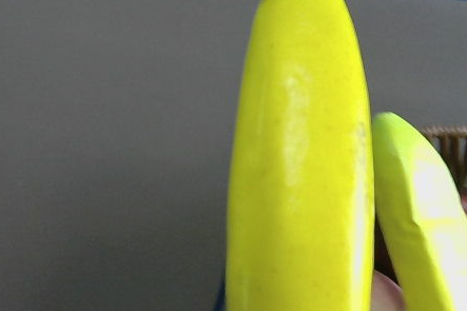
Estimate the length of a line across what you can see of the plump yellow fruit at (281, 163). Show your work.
True size ≈ 3.7 cm
Endpoints: (232, 163), (371, 163)
Apparent size = 371 − 232 = 139 px
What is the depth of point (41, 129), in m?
0.408
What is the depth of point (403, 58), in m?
0.339
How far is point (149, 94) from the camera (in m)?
0.387
